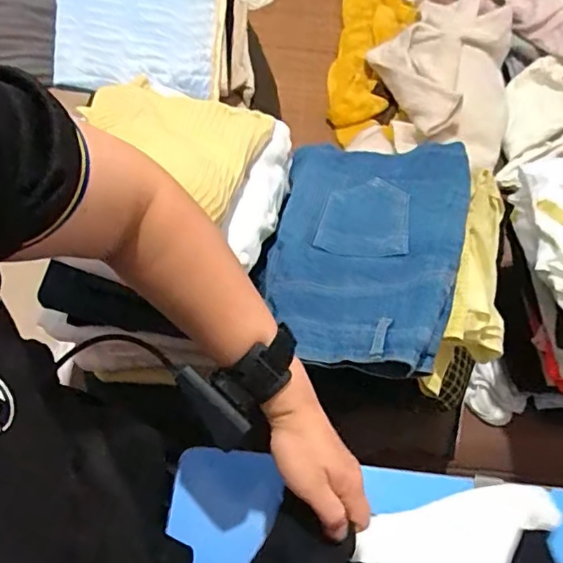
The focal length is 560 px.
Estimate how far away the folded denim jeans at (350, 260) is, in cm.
60.0
